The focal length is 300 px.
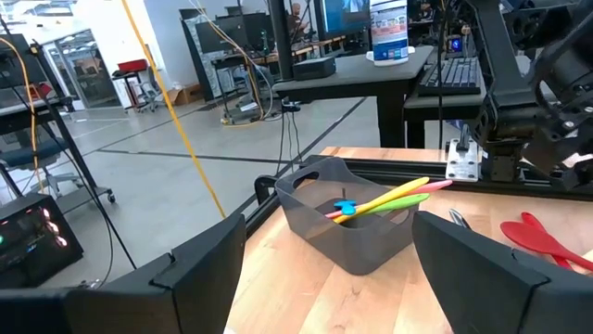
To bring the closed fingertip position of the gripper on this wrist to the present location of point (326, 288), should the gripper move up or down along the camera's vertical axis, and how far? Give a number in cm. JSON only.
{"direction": "down", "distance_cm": 12.8}

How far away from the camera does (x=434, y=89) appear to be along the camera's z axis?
0.798 m

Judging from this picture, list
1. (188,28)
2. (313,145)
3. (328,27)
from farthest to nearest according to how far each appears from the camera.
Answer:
(188,28)
(313,145)
(328,27)

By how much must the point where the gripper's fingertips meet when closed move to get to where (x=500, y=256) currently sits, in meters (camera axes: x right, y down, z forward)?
(0.037, 0.001, -0.040)

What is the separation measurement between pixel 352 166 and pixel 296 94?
1.374 ft

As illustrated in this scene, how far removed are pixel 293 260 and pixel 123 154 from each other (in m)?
4.403

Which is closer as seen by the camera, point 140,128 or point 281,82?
point 281,82

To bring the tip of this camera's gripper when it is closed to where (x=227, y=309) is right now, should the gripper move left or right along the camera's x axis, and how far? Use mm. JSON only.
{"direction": "left", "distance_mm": 31}

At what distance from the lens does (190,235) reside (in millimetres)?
2055

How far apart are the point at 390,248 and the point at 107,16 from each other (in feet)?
22.549

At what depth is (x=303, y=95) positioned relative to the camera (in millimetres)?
956

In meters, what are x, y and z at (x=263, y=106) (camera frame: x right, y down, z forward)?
(-0.560, -1.010, 4.787)

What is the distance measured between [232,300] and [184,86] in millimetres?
6557

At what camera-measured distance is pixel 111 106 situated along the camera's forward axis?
6036 millimetres

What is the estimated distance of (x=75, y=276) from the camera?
188.0 centimetres

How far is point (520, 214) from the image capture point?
43.0 centimetres

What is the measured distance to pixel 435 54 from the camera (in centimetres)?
112.9

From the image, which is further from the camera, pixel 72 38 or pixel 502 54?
pixel 72 38

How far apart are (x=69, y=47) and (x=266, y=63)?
3.900m

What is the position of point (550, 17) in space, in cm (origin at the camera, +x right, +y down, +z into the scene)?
(26.4, -16.0, 31.1)

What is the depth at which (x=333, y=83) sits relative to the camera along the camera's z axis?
0.893 m

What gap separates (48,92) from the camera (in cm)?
223.9

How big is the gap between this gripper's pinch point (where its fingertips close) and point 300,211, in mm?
325

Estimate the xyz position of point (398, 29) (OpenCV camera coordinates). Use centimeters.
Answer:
(28.9, -40.5, 86.1)

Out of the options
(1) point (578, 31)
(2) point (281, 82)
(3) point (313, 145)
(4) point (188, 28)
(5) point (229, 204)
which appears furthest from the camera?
(4) point (188, 28)

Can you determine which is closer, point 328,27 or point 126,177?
point 328,27

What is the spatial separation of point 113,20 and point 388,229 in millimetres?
6852
